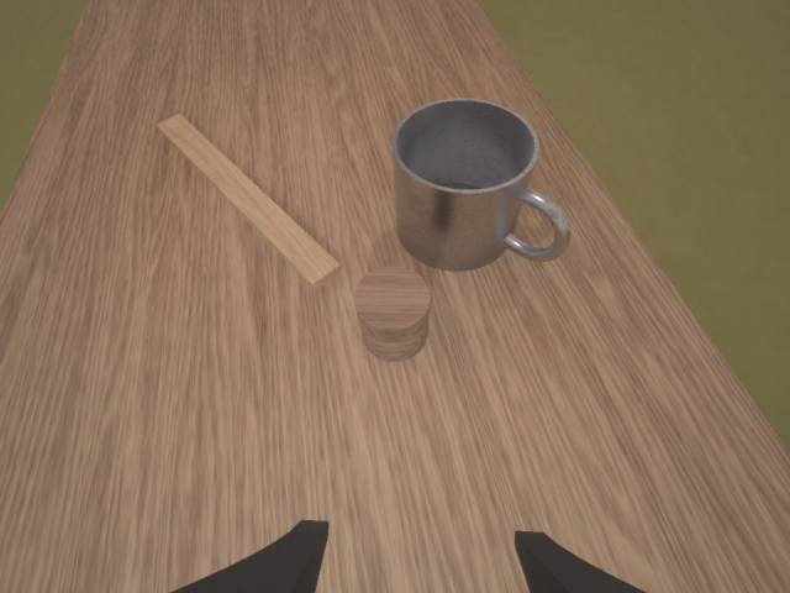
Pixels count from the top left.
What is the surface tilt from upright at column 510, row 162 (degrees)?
0

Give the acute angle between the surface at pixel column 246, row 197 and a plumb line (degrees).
90

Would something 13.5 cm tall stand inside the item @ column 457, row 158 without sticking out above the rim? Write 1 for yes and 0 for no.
0

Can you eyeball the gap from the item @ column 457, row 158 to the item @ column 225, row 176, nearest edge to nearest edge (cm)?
5.4

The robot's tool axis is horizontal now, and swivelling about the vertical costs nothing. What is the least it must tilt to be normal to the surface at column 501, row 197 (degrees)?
0

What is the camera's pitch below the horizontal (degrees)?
58

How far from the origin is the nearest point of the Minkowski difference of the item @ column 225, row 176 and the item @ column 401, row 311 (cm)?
4.4

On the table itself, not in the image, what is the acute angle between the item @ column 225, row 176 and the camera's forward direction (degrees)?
39

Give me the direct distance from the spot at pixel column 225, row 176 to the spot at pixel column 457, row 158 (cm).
20.7

